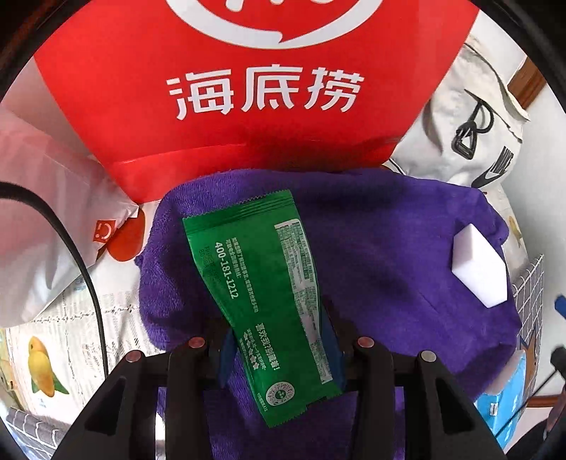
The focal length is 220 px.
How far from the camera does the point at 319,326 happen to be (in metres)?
0.105

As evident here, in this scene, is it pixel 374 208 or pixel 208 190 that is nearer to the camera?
pixel 208 190

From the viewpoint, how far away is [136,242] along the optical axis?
14.2 centimetres

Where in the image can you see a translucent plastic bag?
(36,253)

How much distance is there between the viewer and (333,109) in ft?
0.333

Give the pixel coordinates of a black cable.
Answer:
[85,276]

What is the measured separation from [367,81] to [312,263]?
102mm

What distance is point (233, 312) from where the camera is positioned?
0.092m

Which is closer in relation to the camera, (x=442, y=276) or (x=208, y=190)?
(x=208, y=190)

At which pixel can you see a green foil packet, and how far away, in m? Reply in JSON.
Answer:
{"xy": [261, 282], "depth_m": 0.096}

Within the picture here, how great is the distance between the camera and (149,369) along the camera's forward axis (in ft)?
0.207

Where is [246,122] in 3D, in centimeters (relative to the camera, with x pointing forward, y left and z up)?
(10.3, 1.8, 6.7)

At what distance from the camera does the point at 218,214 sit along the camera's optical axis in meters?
0.091

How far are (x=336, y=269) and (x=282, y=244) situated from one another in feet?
0.211

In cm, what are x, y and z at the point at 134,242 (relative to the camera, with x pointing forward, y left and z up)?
(14.2, 11.3, 0.3)

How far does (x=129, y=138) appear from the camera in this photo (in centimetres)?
9.0

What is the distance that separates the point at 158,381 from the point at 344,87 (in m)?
0.159

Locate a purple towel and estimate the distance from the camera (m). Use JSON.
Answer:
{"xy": [388, 248], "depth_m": 0.160}

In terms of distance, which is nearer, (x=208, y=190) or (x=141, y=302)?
(x=141, y=302)

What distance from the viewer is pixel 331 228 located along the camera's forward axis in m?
0.157

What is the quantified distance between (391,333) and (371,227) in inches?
3.33
